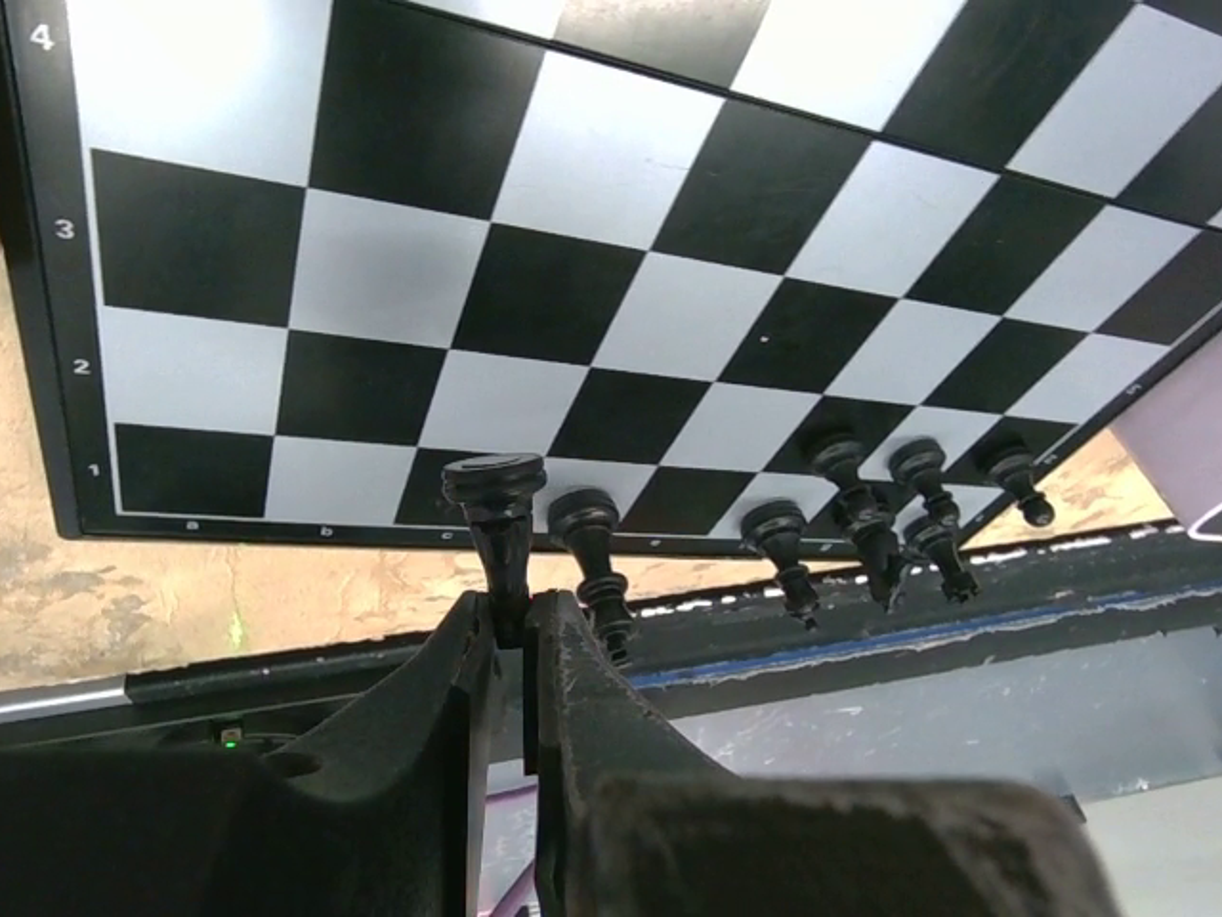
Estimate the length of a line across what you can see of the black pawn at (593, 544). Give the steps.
Physical span ≈ 4.0 cm
Edge pixels: (571, 494), (633, 632)
Span in the image = √((633 - 571)² + (632 - 494)²) = 151 px
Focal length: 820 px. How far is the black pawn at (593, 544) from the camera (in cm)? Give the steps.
Distance from the camera = focal length · physical span / span in the image = 820 · 4.0 / 151 = 21.7 cm
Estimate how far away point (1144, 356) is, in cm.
21.8
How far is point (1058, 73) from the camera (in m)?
0.14
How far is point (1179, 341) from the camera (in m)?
0.22
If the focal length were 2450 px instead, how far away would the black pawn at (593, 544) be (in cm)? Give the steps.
Distance from the camera = focal length · physical span / span in the image = 2450 · 4.0 / 151 = 64.9 cm
